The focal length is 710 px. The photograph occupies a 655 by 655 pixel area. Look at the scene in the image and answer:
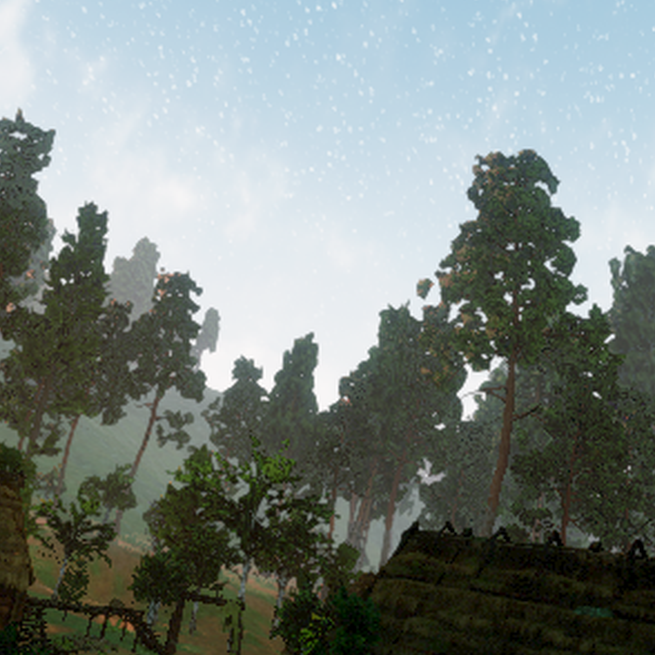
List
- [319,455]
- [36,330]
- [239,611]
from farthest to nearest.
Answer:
[319,455] → [36,330] → [239,611]

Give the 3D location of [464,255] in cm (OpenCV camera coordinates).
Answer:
(1426, -788, 8053)

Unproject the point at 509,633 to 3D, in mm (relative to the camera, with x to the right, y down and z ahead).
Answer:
(4591, 8045, 19599)

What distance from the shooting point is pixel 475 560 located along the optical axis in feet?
75.6

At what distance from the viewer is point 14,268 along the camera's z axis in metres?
66.8

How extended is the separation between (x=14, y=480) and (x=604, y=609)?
26584 mm

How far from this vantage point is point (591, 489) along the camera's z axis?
243 feet

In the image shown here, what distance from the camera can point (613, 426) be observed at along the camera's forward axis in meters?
72.9

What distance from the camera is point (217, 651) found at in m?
45.0

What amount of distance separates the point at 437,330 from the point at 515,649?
6406cm

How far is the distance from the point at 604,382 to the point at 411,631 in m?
58.6

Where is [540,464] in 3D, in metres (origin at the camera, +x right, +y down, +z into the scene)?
(19.34, 12.88, 70.52)

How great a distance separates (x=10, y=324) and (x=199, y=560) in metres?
32.5

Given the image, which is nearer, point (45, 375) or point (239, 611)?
point (239, 611)

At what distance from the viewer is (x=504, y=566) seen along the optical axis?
2229cm

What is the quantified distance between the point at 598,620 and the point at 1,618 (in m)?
23.4

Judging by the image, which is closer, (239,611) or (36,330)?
(239,611)

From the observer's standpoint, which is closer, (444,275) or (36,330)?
(36,330)

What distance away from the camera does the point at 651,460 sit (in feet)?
250

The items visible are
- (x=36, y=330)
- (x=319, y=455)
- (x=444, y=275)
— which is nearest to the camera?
(x=36, y=330)

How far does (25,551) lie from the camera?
30.6 metres

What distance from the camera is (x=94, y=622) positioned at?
4368 cm

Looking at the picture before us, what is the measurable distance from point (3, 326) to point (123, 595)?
2679 centimetres
